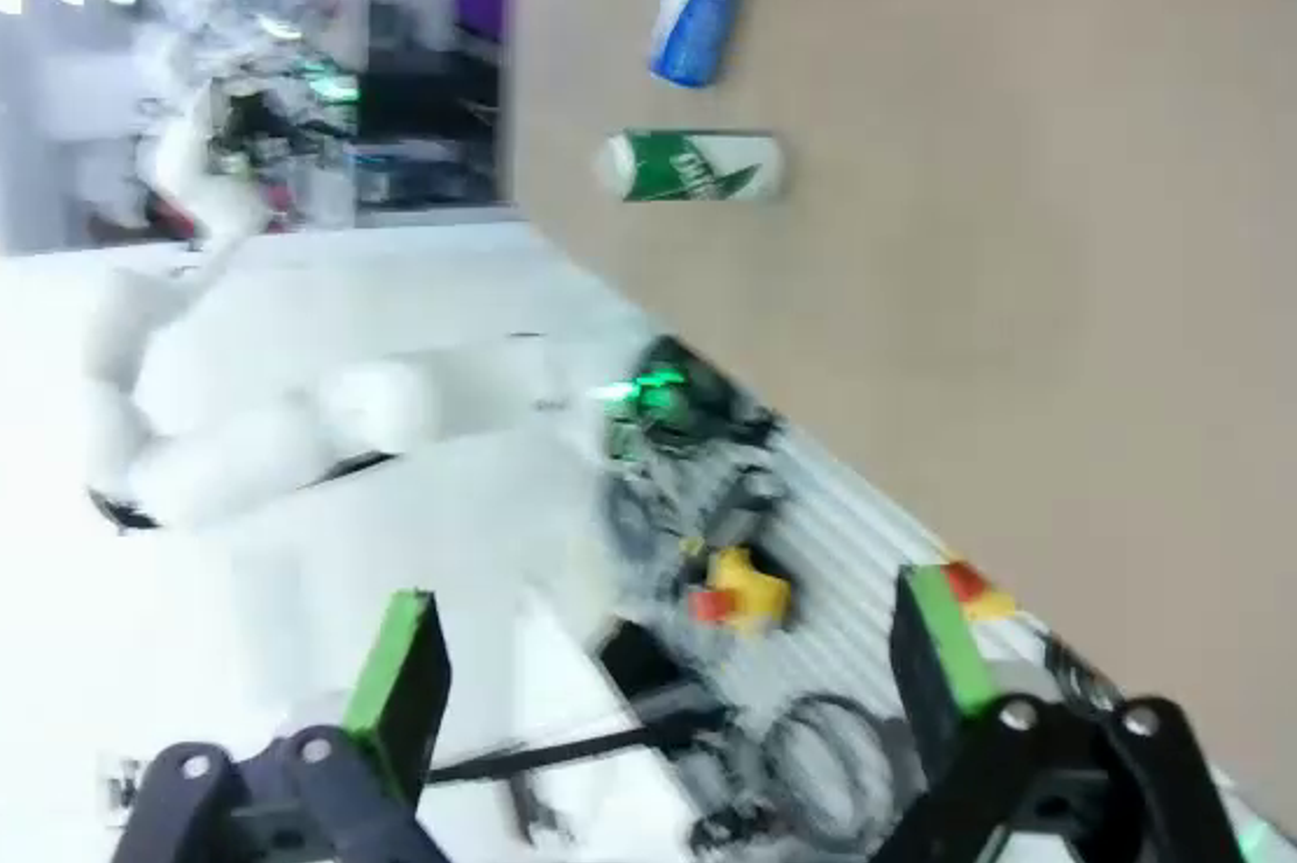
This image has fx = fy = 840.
the green can_width = 5.1 cm
the green can range from camera = 57.8 cm
